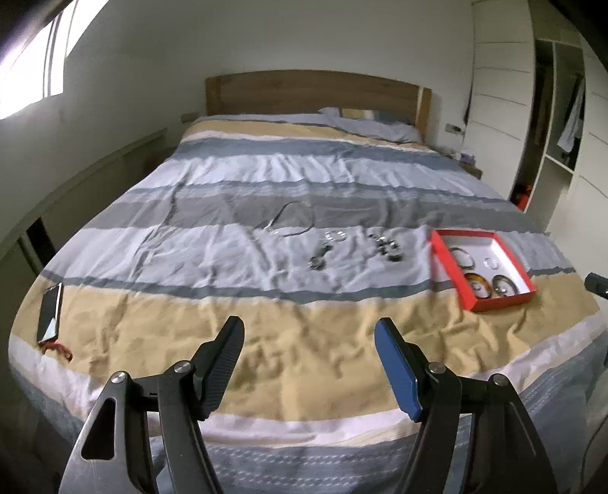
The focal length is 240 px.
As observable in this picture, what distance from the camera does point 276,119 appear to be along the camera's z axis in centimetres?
139.1

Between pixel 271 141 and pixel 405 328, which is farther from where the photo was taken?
pixel 271 141

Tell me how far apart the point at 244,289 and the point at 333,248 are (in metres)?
0.183

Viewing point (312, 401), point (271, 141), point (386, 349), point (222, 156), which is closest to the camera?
point (386, 349)

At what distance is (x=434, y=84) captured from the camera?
1.448m

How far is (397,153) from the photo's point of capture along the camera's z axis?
1.142 meters

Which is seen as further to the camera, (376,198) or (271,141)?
(271,141)

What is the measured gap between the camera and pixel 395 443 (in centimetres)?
14.7

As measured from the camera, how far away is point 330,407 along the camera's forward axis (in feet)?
0.690

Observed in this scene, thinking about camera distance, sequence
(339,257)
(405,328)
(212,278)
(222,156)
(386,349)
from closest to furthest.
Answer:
(386,349), (405,328), (212,278), (339,257), (222,156)

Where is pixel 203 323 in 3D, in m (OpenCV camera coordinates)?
(-0.141, 0.105, 0.296)

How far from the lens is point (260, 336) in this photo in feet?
0.942

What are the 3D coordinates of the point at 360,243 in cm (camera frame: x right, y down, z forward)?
(11.2, -0.8, 45.8)

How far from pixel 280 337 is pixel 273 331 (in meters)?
0.014

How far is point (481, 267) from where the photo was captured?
41.2 centimetres

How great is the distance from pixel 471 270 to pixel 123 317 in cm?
66.3

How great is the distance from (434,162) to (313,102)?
1.028m

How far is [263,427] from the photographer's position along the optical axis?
7.53 inches

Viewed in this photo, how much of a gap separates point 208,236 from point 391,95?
1846mm

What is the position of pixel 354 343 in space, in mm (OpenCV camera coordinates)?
(64, 122, 276)

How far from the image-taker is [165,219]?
504 millimetres

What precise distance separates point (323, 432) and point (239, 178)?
0.719 metres

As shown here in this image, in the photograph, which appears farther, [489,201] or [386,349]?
[489,201]
